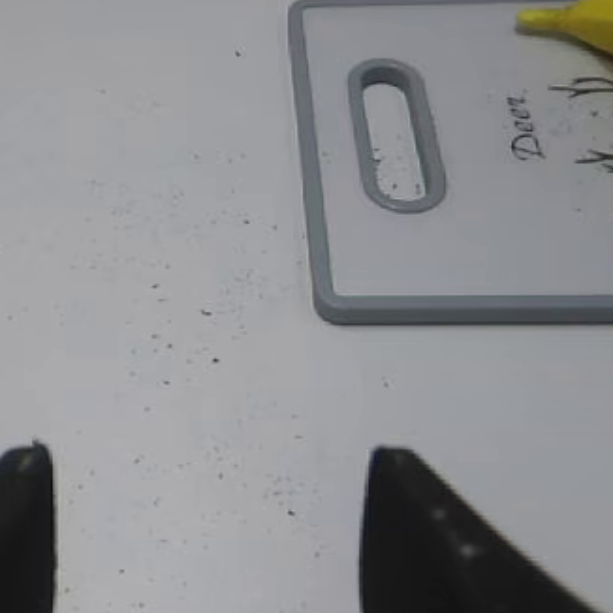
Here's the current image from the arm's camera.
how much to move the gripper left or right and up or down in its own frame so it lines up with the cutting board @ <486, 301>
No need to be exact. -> The sideways and vertical offset from the gripper's axis to the cutting board @ <486, 301> is 124mm to the right and 81mm down.
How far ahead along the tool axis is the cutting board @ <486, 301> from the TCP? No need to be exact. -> The cutting board @ <486, 301> lies ahead of the gripper tips, along the gripper axis, by 272mm.
